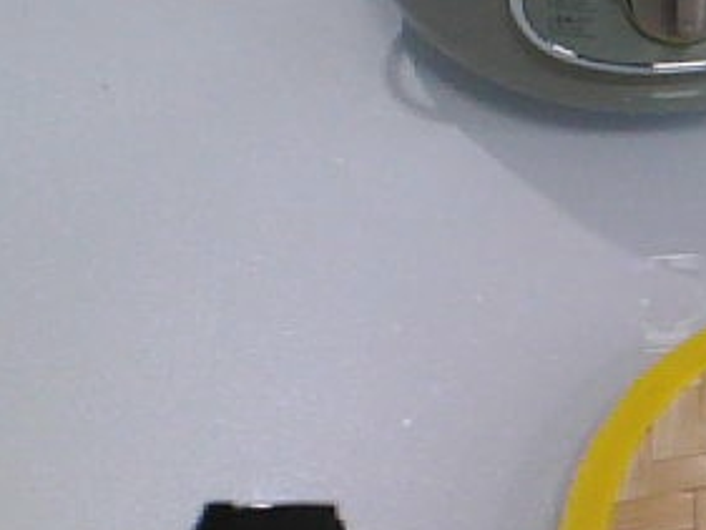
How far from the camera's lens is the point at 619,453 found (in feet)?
1.250

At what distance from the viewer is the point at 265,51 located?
56.8 cm

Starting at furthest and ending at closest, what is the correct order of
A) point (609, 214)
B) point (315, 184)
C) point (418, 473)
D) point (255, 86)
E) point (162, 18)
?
1. point (162, 18)
2. point (255, 86)
3. point (315, 184)
4. point (609, 214)
5. point (418, 473)

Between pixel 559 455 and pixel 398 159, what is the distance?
0.514 ft

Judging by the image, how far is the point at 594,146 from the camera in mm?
500

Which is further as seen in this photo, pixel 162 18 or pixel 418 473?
pixel 162 18

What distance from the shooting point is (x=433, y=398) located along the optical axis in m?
0.430

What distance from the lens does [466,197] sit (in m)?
0.492

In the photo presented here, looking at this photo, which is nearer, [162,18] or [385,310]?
[385,310]

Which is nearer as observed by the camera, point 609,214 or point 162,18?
point 609,214

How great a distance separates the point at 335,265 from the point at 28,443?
0.124 metres

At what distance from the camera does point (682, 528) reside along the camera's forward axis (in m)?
0.354

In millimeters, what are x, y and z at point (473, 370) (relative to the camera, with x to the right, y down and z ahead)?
(42, 37, 435)

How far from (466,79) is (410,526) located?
0.218 m

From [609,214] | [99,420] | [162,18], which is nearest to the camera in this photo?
[99,420]

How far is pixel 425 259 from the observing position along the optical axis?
1.551 ft

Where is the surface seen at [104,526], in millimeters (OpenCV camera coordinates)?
(-79, 84, 417)

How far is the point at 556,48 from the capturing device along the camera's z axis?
1.484 feet

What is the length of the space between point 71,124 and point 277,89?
0.088 m

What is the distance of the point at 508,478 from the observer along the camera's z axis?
40.5cm

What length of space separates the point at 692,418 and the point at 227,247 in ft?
0.648

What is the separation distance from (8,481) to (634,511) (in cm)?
20.9

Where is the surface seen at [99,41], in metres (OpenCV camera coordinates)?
(-0.115, -0.102, 0.586)
